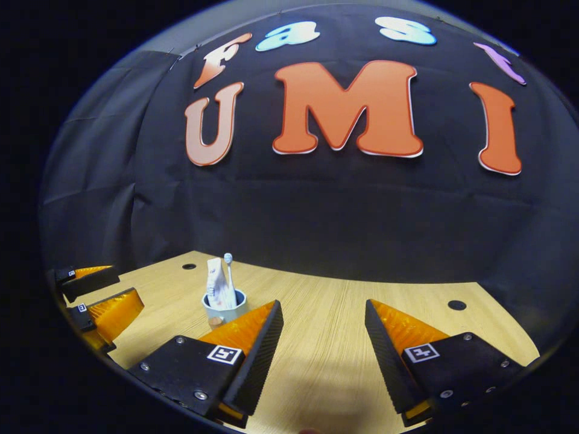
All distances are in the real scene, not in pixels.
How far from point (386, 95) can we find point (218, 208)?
23.83 inches

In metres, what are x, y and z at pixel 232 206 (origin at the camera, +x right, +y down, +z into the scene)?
(-0.181, -0.038, 0.590)

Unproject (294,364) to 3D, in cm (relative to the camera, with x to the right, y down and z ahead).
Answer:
(-0.5, 26.1, 21.8)

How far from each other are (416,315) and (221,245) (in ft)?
2.138

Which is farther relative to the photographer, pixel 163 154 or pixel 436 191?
pixel 163 154

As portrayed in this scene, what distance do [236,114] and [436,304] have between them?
79.1 centimetres

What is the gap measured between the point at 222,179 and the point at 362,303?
0.551m

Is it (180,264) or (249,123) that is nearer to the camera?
(249,123)

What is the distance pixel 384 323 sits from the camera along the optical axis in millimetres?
90

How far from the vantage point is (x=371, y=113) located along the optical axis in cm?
34.4

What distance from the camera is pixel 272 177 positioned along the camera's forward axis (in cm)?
50.0

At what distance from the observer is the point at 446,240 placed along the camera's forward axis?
0.380 metres

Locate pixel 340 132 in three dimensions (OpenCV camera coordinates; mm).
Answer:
(108, -218, 389)

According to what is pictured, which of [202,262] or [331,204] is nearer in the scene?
[331,204]

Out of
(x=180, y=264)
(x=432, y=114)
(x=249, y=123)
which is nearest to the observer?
(x=432, y=114)

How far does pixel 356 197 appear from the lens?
438 mm

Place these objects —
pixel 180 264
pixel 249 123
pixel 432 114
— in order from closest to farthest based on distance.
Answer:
pixel 432 114, pixel 249 123, pixel 180 264

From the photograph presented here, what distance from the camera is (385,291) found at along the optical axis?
424mm

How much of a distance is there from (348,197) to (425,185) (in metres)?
0.192

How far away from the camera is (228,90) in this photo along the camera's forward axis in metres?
0.454

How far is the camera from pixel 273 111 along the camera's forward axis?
17.18 inches

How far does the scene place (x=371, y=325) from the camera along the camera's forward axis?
0.105 meters

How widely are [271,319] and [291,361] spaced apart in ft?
0.716
